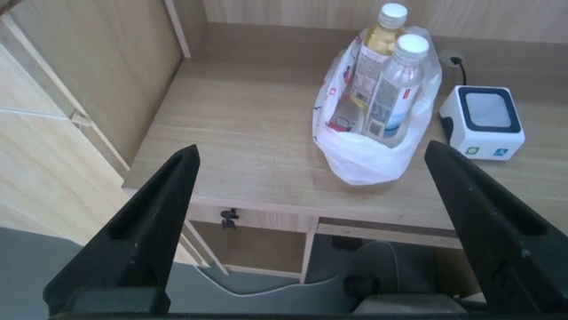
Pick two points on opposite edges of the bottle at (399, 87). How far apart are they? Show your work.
True size ≈ 5.4 cm
Edges: (378, 80), (416, 94)
Apparent size = √((416 − 378)² + (94 − 80)²) = 40 px
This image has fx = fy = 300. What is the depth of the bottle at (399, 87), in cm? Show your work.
Distance = focal length × true size / apparent size = 300 × 5.4 / 40 = 40.5 cm
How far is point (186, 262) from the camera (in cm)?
102.3
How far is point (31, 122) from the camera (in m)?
0.430
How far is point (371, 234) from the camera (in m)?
0.555
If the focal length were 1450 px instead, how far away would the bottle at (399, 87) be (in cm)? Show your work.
Distance = focal length × true size / apparent size = 1450 × 5.4 / 40 = 195.8 cm
